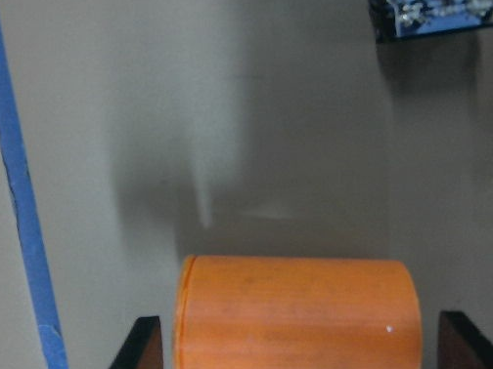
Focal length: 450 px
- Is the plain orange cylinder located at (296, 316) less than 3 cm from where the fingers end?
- yes
